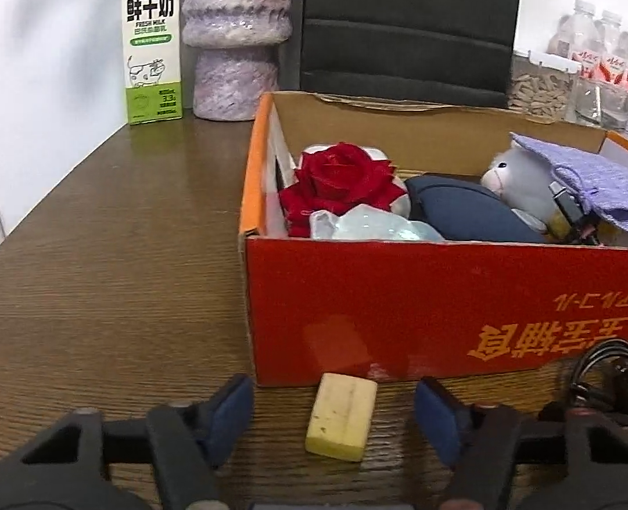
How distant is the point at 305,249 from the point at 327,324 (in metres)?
0.033

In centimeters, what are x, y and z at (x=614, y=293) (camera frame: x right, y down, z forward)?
(12.8, 1.5, 15.3)

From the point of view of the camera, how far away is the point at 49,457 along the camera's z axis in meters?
0.073

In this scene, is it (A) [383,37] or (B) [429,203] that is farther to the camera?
(A) [383,37]

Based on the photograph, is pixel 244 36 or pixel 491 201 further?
pixel 244 36

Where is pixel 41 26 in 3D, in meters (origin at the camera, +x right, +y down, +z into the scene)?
(-0.427, -0.361, 0.509)

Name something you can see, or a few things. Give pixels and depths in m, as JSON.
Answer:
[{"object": "milk carton", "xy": [151, 38], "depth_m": 0.457}]

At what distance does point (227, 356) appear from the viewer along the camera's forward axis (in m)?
0.187

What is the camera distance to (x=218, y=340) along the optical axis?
0.196m

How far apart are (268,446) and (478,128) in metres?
0.309

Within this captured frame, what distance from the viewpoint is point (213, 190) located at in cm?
33.4

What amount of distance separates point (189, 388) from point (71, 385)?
57 millimetres

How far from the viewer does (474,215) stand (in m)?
0.210

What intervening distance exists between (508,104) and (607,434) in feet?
1.723

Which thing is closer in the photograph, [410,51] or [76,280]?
[76,280]

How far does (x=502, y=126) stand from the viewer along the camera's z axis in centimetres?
34.2

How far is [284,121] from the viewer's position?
333mm

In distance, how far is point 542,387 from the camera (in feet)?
0.558
